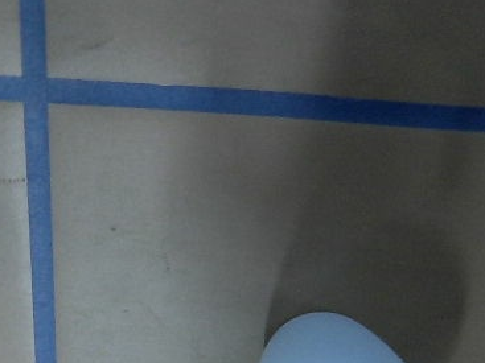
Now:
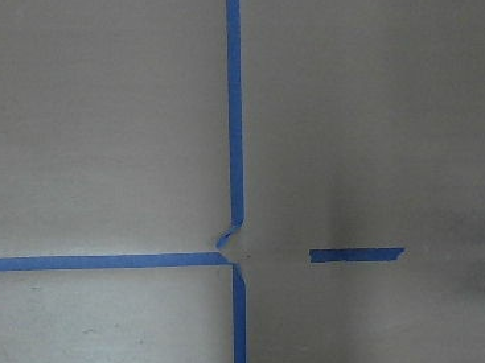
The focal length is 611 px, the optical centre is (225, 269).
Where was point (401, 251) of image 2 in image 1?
out of view
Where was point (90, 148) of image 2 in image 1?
out of view
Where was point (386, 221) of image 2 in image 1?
out of view
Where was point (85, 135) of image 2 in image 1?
out of view
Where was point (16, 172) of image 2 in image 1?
out of view
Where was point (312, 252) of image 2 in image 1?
out of view
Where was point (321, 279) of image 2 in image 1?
out of view
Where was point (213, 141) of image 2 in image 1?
out of view
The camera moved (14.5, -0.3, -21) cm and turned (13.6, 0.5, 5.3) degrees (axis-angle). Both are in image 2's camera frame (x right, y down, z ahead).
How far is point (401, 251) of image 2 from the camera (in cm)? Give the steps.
In image 1: out of view, so can't triangulate
Depth by eye ≈ 47.8 cm
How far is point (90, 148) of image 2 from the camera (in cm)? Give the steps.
In image 1: out of view, so can't triangulate
Depth by eye ≈ 46.3 cm
